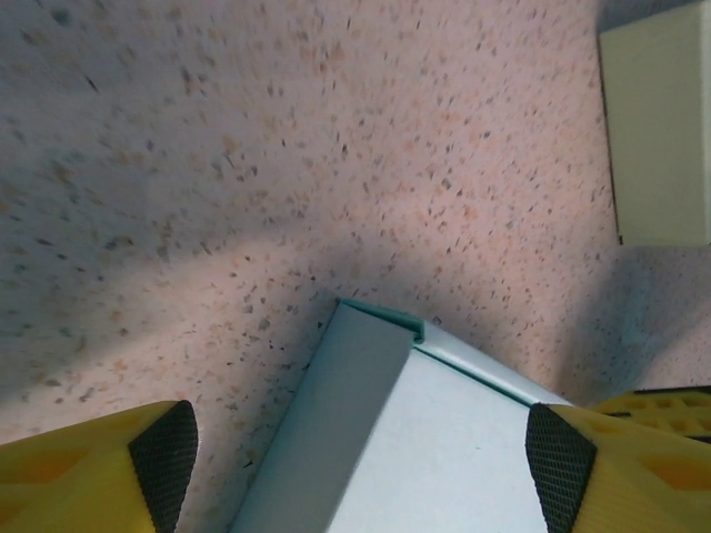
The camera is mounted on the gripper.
Prompt: Distance of the point at (x=149, y=508) from the lens, in inches? No need to be exact.
Response: 3 inches

Prompt: between the point at (x=410, y=401) and the point at (x=266, y=441) which is further from camera
Response: the point at (x=266, y=441)

Prompt: Check which of the point at (x=222, y=440) and the point at (x=610, y=425) is farther from the camera.
Response: the point at (x=222, y=440)

Prompt: Which is at a greater distance from the camera, the point at (x=523, y=158) or the point at (x=112, y=395)?
Response: the point at (x=523, y=158)

